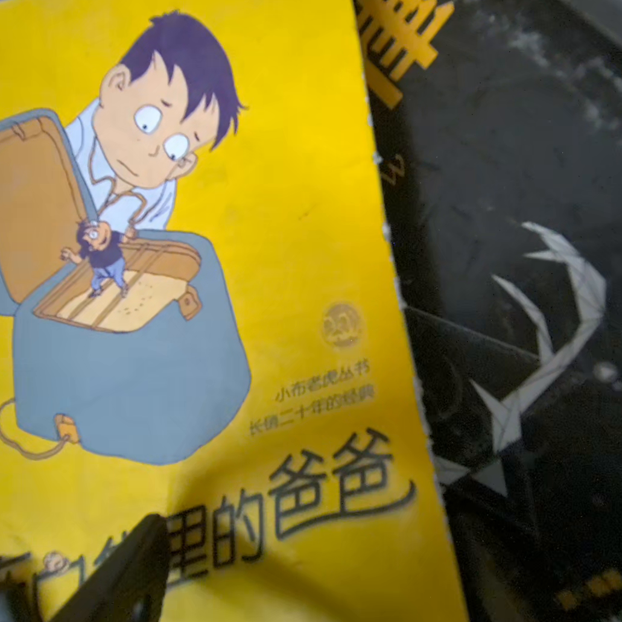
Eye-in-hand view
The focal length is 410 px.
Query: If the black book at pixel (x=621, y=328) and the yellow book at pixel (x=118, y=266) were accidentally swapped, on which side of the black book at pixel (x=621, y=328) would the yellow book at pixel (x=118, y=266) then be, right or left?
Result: right
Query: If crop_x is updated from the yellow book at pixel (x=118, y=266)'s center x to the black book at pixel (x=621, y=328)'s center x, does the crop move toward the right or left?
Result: right
